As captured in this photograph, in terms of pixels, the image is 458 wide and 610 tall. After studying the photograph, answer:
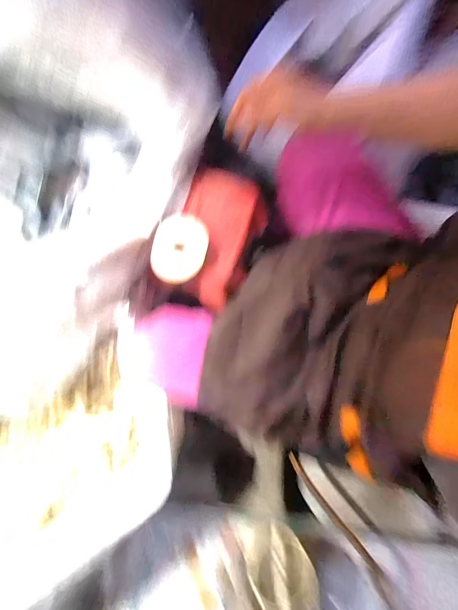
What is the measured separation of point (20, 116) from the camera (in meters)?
0.426

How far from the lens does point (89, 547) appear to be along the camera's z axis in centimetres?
34.8

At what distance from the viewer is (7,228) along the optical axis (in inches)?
17.59

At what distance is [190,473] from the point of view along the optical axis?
53.6cm

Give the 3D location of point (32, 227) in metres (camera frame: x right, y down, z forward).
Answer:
(-0.380, -0.149, 0.486)

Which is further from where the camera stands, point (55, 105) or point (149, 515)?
point (55, 105)

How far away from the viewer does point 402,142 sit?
0.335 m

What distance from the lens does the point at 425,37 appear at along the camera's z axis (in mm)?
436

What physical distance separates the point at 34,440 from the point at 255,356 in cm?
36.9

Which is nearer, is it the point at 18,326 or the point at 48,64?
the point at 48,64

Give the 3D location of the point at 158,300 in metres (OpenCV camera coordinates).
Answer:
(-0.154, -0.009, 0.549)

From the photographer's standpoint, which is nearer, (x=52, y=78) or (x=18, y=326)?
(x=52, y=78)

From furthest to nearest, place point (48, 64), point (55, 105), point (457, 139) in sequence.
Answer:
1. point (55, 105)
2. point (48, 64)
3. point (457, 139)

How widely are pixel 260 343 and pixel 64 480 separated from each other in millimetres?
372

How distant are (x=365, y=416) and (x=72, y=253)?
58.5cm

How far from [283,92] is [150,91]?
22.7cm

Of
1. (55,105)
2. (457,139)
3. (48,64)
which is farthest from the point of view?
(55,105)

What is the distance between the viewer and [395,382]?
306 millimetres

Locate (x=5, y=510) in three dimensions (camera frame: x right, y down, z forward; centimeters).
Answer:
(-32.0, 29.5, 36.1)

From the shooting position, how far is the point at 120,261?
0.429m

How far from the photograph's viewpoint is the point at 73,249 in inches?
20.45

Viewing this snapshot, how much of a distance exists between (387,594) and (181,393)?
23.51 inches

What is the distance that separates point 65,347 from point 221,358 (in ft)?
0.959
